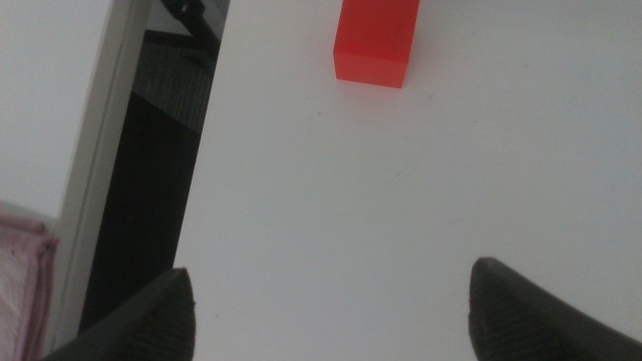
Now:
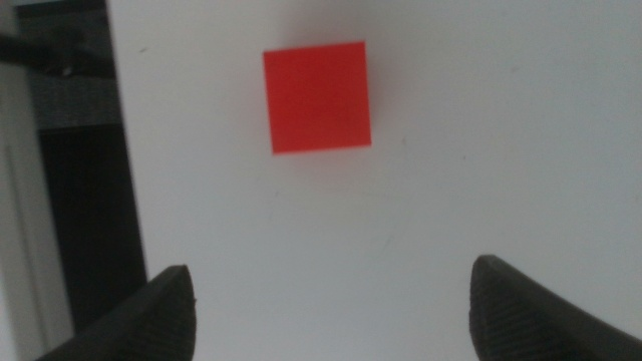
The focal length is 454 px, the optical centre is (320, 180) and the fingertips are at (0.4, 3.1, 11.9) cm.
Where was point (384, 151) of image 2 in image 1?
[413, 101]
